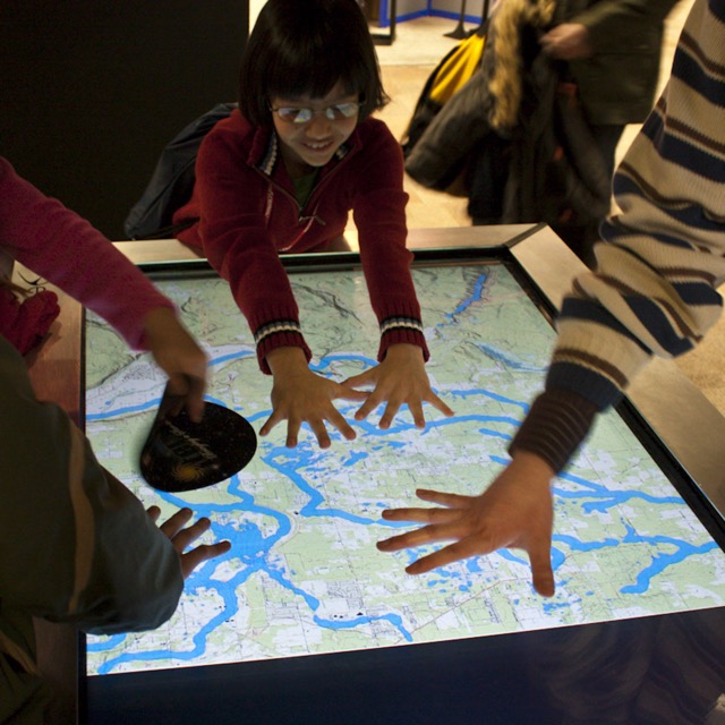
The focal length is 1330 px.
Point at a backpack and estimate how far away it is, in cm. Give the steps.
Pixel: (172, 180)
Opposite edges: (138, 238), (218, 103)
Size in pixels = √((218 − 138)² + (238 − 103)²) = 157 px
Physical size ≈ 26.1 cm
Depth = focal length × physical size ÷ size in pixels = 1330 × 26.1 ÷ 157 = 221.1 cm
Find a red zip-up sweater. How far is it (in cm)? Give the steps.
Pixel: (280, 224)
Opposite edges: (196, 177), (411, 279)
Size in pixels = √((411 − 196)² + (279 − 177)²) = 238 px
Physical size ≈ 34.6 cm
Depth = focal length × physical size ÷ size in pixels = 1330 × 34.6 ÷ 238 = 193.4 cm
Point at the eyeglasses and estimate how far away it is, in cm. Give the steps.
Pixel: (310, 112)
Opposite edges: (270, 110), (359, 109)
Size in pixels = √((359 − 270)² + (110 − 109)²) = 89 px
Physical size ≈ 12.3 cm
Depth = focal length × physical size ÷ size in pixels = 1330 × 12.3 ÷ 89 = 183.8 cm
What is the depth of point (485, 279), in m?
2.088
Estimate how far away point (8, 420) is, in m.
1.149
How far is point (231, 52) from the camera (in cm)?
278.7
